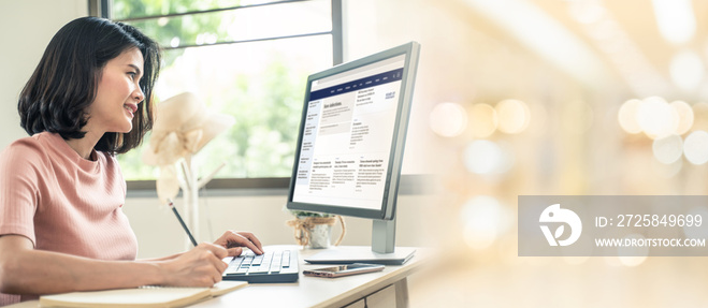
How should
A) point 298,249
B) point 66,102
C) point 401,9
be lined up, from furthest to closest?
point 401,9, point 298,249, point 66,102

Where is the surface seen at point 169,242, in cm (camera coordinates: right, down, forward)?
(-70, 34, 228)

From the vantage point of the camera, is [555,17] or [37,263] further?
[555,17]

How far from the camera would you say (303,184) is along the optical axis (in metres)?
1.35

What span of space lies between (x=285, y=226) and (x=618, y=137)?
1.30 meters

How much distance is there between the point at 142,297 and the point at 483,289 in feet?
2.62

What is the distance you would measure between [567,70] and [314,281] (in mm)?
635

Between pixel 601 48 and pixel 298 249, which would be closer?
pixel 601 48

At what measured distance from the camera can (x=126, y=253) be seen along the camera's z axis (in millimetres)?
1154

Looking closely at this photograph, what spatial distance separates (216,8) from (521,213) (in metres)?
1.54

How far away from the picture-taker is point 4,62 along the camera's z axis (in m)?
2.53

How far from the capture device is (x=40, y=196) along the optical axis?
37.3 inches

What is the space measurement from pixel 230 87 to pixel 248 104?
0.11 meters

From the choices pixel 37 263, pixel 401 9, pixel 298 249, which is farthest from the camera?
pixel 401 9

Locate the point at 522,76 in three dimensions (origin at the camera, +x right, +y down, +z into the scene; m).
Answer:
(0.34, -0.16, 1.23)

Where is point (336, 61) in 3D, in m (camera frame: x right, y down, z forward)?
(-0.06, -0.33, 2.12)

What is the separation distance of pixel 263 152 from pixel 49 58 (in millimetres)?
1200

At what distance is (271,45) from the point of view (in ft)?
7.44

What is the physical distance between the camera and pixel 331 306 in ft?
2.86

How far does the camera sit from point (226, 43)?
2330 mm

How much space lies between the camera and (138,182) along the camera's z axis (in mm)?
2361

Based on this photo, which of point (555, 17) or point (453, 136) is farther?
point (453, 136)

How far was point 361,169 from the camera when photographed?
114 centimetres
